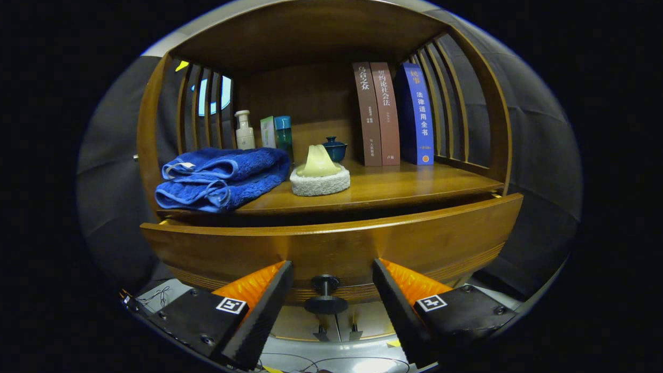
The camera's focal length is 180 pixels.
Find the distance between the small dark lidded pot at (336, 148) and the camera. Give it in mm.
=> 370
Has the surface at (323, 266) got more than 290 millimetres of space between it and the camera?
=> No.
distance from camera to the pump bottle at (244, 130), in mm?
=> 365
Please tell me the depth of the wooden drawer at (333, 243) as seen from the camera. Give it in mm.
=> 123
